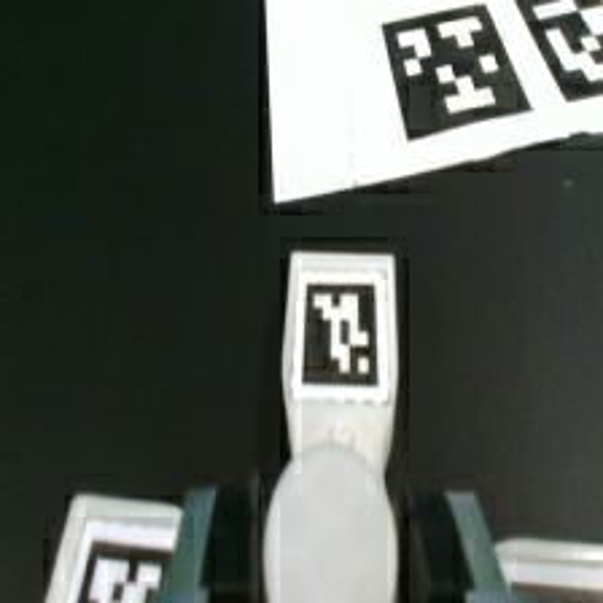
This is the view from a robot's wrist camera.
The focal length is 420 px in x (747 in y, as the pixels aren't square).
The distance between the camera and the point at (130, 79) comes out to 198mm.
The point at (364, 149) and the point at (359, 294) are 54mm apart.
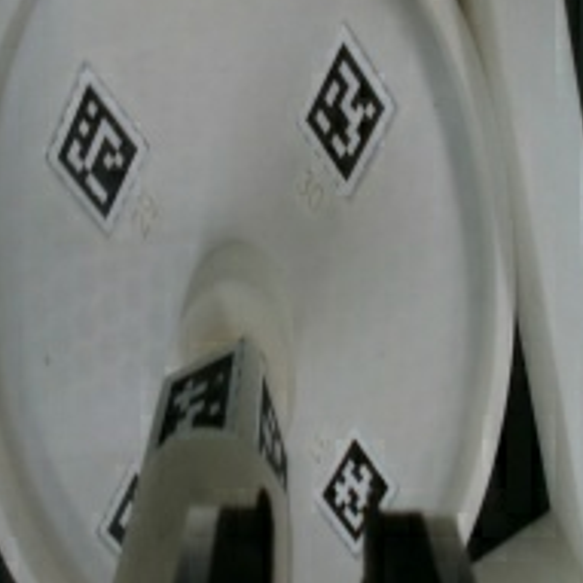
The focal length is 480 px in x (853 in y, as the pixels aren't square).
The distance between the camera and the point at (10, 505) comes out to 187mm.
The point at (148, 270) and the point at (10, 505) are 75mm apart.
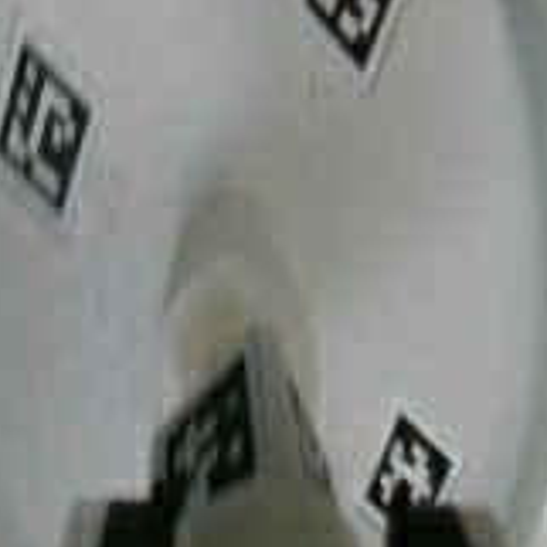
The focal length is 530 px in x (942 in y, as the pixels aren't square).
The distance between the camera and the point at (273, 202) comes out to 155mm.
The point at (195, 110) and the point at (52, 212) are 45mm apart.
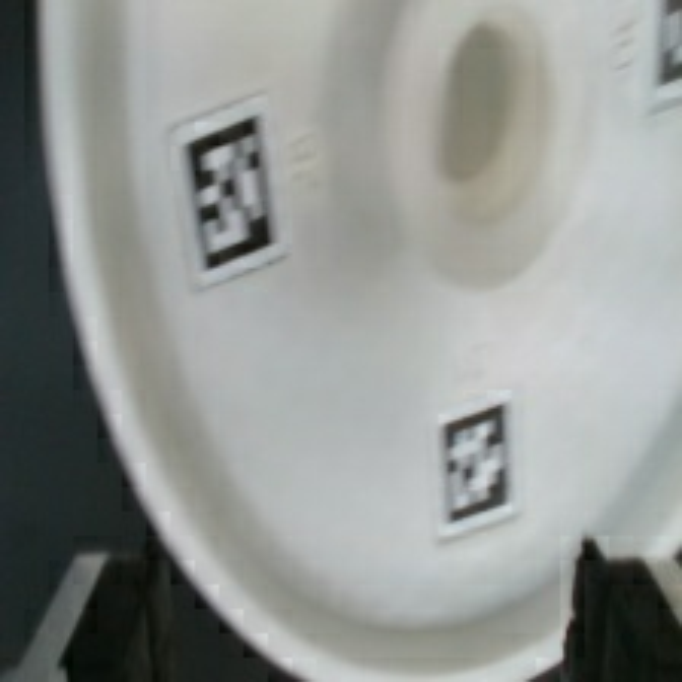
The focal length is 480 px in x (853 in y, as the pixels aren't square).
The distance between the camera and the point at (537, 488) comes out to 165mm.
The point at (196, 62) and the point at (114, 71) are 22mm apart.
